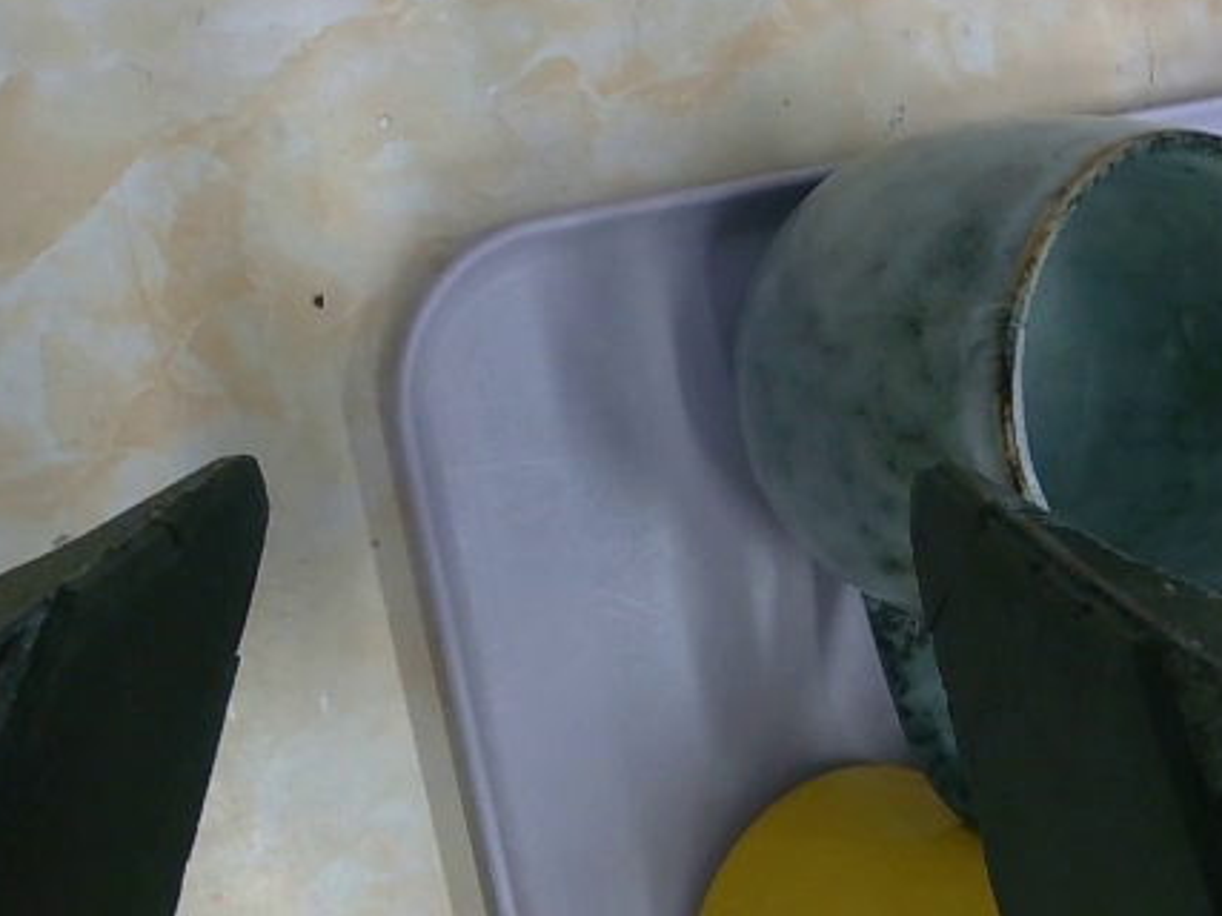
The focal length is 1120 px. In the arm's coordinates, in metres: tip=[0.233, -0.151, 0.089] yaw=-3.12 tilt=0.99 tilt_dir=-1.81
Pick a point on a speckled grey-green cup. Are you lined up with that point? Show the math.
Speckled grey-green cup: pixel (1091, 310)
Going straight down, the gripper lands at: (453, 472)
Offset right in the picture ≈ 0.129 m
Offset up in the picture ≈ 0.032 m
Picture right, in the arm's axes = (cos(yaw), sin(yaw)) = (cos(-3.12), sin(-3.12)) = (-1.000, -0.022)
Picture up, in the arm's axes = (-sin(yaw), cos(yaw)) = (0.022, -1.000)
Move = offset right * picture right + offset up * picture up = 0.129 * (-1.000, -0.022) + 0.032 * (0.022, -1.000) = (-0.128, -0.035) m
Target = tip + move = (0.233, -0.151) + (-0.128, -0.035) = (0.105, -0.186) m
Length of the move = sqrt((-0.128)^2 + (-0.035)^2) = 0.133 m
Lined up (within 0.02 m)? 0.133 >= 0.02, so no
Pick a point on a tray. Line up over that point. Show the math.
Tray: pixel (653, 668)
Going straight down, the gripper lands at: (453, 472)
Offset right in the picture ≈ 0.044 m
Offset up in the picture ≈ -0.042 m
Picture right, in the arm's axes = (cos(yaw), sin(yaw)) = (cos(-3.12), sin(-3.12)) = (-1.000, -0.022)
Picture up, in the arm's axes = (-sin(yaw), cos(yaw)) = (0.022, -1.000)
Move = offset right * picture right + offset up * picture up = 0.044 * (-1.000, -0.022) + (-0.042) * (0.022, -1.000) = (-0.045, 0.041) m
Target = tip + move = (0.233, -0.151) + (-0.045, 0.041) = (0.188, -0.110) m
Length of the move = sqrt((-0.045)^2 + 0.041^2) = 0.061 m
Lined up before moving (within 0.02 m)? 0.061 >= 0.02, so no
